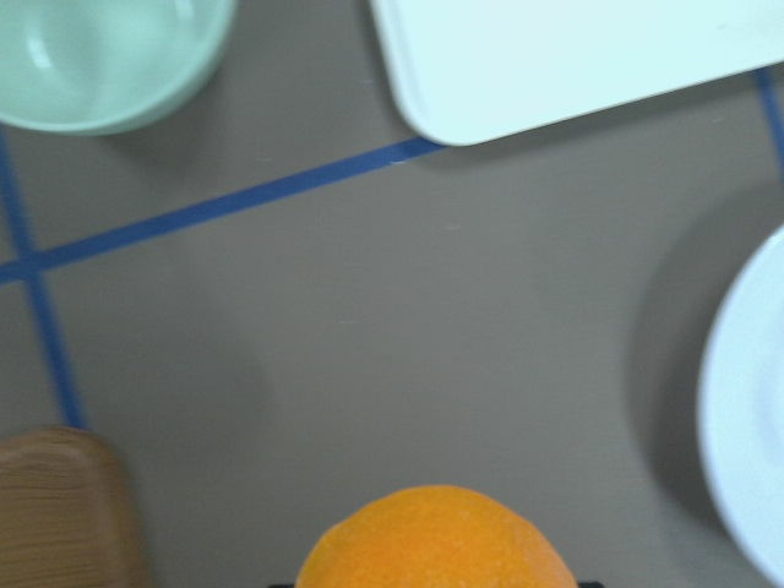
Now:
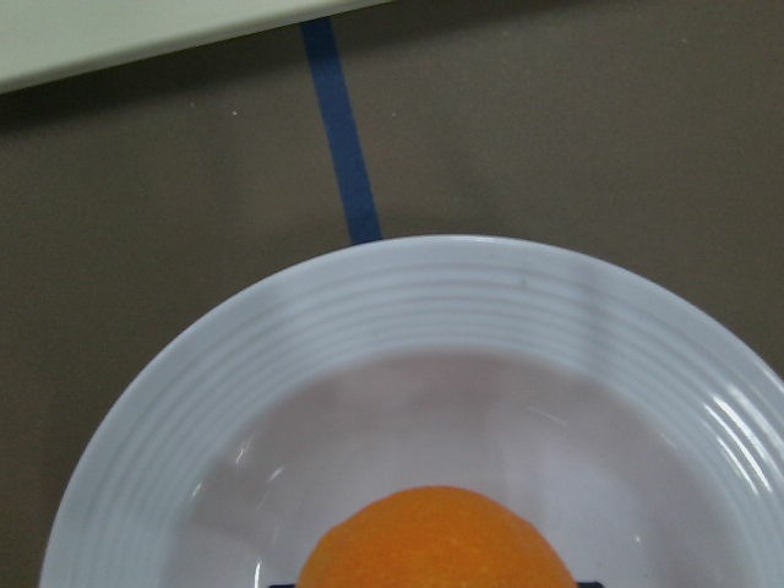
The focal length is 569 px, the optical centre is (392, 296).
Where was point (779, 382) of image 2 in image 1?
out of view
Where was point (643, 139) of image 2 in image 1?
out of view
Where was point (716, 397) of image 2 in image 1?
out of view
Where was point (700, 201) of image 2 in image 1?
out of view
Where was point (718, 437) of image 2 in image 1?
out of view
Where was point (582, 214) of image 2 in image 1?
out of view
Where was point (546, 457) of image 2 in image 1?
out of view
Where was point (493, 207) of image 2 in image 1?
out of view
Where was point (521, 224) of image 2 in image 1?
out of view
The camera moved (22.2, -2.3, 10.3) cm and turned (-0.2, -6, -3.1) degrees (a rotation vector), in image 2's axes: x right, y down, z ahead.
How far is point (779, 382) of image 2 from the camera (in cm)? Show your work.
Match in image 1: out of view, so can't triangulate
Depth: about 13.9 cm
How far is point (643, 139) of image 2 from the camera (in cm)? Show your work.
Match in image 1: out of view, so can't triangulate
Depth: about 17.8 cm
